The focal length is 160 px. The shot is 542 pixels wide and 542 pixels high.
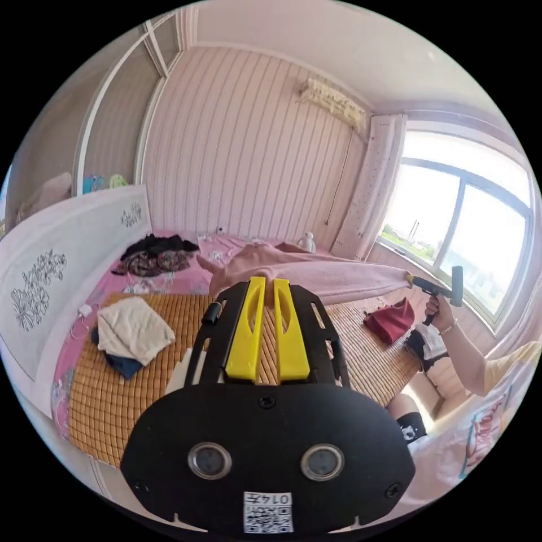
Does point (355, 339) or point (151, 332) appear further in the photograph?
point (355, 339)

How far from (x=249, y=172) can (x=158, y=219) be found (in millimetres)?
1169

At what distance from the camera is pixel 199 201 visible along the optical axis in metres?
1.545

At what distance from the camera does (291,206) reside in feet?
6.220

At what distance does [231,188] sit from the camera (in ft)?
5.201

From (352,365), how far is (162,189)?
7.151 ft

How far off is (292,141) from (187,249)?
1.647 meters

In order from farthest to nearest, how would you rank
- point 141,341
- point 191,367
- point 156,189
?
point 156,189
point 141,341
point 191,367

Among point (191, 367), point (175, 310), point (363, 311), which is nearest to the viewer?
point (191, 367)

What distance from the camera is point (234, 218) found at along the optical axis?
1.778 meters

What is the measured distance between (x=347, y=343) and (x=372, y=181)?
2.046 meters

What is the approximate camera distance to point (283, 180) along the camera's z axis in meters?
1.688

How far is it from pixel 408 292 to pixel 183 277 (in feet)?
6.941

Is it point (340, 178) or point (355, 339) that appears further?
point (340, 178)

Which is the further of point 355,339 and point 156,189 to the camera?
point 156,189

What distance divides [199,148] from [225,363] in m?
1.941

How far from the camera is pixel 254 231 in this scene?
194.3cm

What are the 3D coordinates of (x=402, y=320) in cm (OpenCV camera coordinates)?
(80.7, 27.9, 77.2)

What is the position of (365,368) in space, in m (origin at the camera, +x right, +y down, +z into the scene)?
(0.426, 0.434, 0.592)

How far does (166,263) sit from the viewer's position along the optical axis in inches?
37.29

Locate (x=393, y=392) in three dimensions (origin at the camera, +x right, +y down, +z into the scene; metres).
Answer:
(0.551, 0.536, 0.477)

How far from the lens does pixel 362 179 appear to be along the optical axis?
5.863 feet

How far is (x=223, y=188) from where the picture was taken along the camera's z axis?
1552mm
